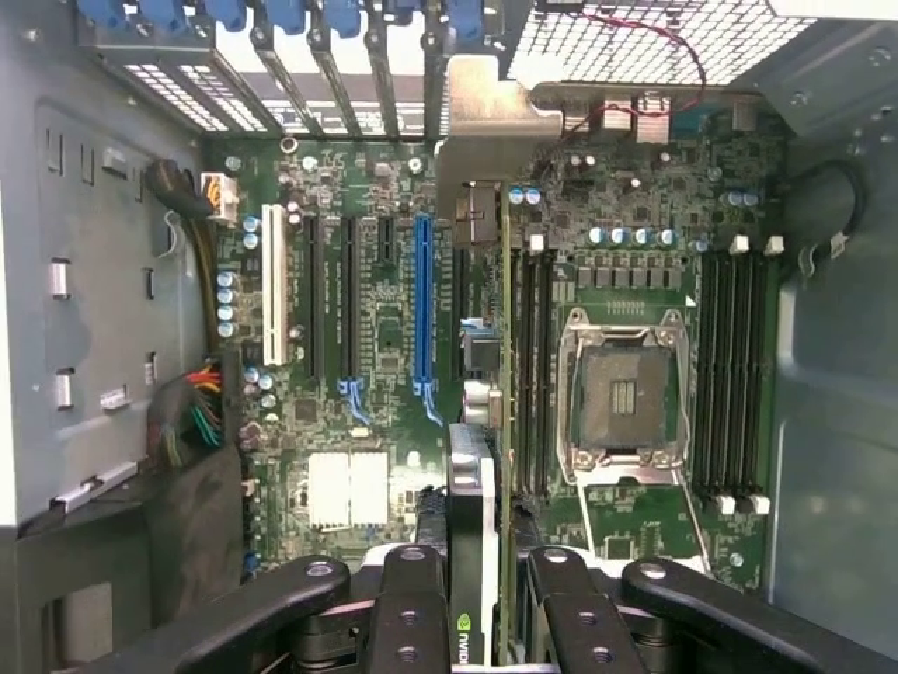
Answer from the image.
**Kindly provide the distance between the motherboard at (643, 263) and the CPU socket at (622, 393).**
Estimated: 7.6 cm.

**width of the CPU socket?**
About 7.6 cm, judging by the image.

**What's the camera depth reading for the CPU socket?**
It's about 32.0 cm away.

